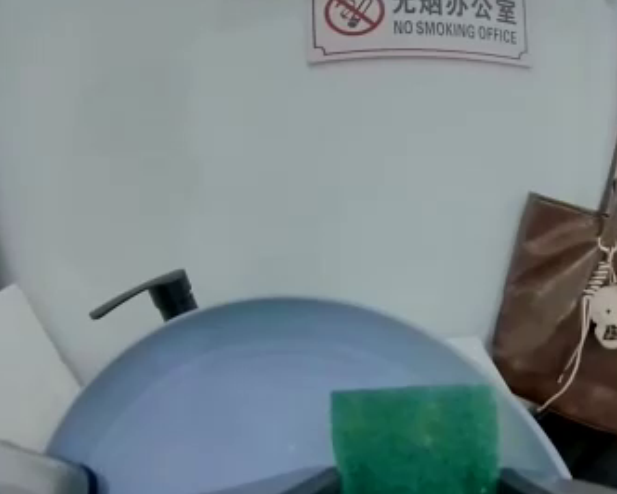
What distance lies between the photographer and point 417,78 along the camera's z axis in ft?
0.985

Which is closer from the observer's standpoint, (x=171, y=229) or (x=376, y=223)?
(x=376, y=223)

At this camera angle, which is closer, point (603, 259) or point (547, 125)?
point (603, 259)

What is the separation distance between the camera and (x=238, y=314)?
142mm

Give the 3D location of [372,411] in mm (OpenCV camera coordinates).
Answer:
(17, 50, 74)

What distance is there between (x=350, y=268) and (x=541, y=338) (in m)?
0.269

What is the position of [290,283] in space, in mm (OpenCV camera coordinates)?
(-24, 47, 385)

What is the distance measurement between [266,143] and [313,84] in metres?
0.084

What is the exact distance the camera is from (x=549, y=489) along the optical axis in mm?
36

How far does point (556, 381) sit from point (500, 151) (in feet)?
0.996

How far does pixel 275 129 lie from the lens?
0.347 m

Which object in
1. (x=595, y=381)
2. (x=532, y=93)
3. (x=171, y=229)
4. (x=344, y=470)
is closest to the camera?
(x=344, y=470)

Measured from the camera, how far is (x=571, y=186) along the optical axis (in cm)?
26.5

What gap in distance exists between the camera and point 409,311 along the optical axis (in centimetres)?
36.0

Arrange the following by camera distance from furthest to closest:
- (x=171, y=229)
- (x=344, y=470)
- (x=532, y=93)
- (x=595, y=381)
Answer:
(x=171, y=229)
(x=532, y=93)
(x=595, y=381)
(x=344, y=470)

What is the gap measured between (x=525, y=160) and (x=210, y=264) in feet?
1.386

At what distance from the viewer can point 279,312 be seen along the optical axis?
0.452 ft

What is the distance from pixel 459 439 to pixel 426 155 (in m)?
0.318

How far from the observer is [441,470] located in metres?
0.058

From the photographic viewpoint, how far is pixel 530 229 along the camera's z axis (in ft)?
0.901

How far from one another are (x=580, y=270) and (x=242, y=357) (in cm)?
34.9

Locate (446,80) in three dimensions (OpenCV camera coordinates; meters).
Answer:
(0.139, -0.200, 0.292)

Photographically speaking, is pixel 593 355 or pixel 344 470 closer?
pixel 344 470
